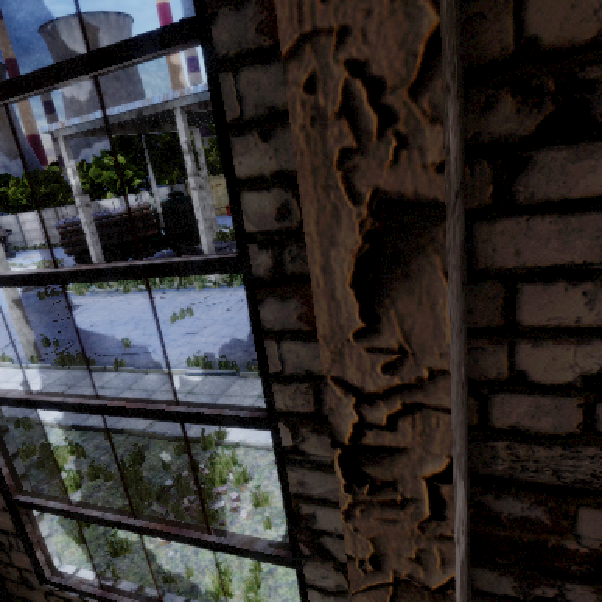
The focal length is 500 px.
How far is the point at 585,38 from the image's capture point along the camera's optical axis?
1870 millimetres

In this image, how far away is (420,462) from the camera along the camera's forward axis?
1660 mm

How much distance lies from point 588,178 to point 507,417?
105 cm

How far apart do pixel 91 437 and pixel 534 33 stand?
36.7ft

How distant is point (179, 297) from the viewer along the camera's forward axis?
2187 centimetres

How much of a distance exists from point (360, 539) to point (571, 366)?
115 cm

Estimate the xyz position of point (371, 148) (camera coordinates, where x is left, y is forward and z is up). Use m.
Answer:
(-0.18, 1.41, 0.40)

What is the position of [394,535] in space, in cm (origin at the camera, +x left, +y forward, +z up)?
(-34, 179, -86)

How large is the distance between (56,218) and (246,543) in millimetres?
52537

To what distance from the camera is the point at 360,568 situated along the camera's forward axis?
190cm

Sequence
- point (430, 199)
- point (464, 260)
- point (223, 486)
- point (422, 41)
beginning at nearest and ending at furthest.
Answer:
point (422, 41)
point (430, 199)
point (464, 260)
point (223, 486)

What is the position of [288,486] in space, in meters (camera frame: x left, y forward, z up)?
(0.08, 2.97, -1.14)

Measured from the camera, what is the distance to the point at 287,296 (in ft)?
8.31

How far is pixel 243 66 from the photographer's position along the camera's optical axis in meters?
2.26

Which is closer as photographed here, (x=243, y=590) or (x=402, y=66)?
(x=402, y=66)

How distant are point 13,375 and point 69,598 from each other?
13.1 m

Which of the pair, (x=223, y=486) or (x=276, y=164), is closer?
(x=276, y=164)

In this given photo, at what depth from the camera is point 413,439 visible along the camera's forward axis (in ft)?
5.39

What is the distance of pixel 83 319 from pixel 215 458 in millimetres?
14350

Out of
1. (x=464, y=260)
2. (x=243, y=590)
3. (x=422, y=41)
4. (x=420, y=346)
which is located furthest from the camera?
(x=243, y=590)

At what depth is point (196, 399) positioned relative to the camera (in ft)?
39.3

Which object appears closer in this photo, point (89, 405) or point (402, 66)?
point (402, 66)

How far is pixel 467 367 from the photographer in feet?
7.66
